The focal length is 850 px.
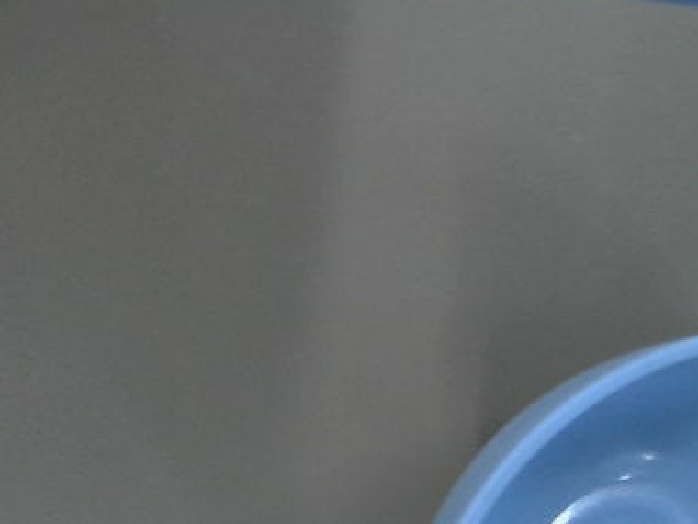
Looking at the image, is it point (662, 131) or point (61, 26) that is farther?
point (662, 131)

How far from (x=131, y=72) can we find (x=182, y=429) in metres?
0.08

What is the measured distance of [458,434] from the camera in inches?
8.09

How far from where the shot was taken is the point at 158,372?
0.632ft

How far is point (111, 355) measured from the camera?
0.19 metres

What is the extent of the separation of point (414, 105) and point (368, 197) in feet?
0.08

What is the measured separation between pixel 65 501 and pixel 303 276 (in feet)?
0.24

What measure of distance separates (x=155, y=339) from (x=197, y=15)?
7.3 cm

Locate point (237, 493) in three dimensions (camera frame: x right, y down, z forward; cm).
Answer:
(-2.6, 5.3, 19.7)

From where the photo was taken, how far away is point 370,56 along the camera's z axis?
7.73 inches

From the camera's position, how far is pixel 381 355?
0.659ft

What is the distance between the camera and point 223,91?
0.628 ft

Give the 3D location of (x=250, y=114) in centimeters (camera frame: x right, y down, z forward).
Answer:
(-2.2, -3.3, 19.3)

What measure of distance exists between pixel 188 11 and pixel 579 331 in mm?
119

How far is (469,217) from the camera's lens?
20.2cm

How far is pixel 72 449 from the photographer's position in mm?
191

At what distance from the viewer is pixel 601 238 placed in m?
0.21

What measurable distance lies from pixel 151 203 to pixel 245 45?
41 mm

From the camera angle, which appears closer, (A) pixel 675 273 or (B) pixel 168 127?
(B) pixel 168 127

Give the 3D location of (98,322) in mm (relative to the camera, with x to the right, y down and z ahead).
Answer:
(-56, 14, 190)
